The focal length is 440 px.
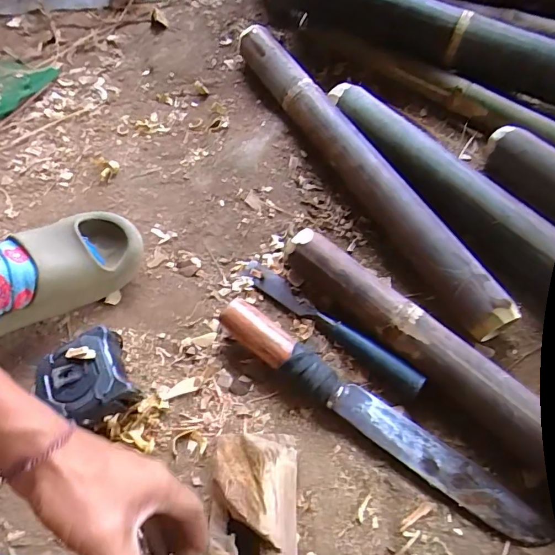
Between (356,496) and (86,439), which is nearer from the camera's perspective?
(86,439)

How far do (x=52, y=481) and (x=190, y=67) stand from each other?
0.649 meters

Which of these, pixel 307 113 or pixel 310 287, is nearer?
pixel 310 287

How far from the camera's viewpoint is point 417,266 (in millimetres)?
486

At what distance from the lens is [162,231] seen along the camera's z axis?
21.31 inches

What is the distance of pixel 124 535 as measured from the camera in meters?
0.240

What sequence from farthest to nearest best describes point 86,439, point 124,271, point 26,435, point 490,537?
1. point 124,271
2. point 490,537
3. point 86,439
4. point 26,435

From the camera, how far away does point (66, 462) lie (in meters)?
0.243

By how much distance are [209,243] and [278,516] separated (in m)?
0.308

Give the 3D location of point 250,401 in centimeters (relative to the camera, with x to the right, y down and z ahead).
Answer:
(-2.6, 12.1, 43.0)

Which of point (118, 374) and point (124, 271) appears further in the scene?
point (124, 271)

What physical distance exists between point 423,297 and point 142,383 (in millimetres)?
315

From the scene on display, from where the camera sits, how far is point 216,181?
0.570m

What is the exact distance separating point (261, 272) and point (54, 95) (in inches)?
17.90

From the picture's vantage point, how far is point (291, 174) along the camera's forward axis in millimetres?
585

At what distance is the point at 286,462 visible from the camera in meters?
0.373

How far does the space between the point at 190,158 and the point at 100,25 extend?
14.15 inches

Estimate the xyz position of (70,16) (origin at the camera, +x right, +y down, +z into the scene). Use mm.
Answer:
(-361, -455, 770)

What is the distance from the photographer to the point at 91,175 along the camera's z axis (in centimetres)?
58.8

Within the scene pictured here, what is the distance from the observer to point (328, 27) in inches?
28.02

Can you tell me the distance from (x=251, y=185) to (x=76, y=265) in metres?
0.229

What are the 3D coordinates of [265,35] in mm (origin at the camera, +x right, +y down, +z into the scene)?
(-18, -368, 671)

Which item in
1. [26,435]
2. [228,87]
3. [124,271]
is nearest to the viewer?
[26,435]
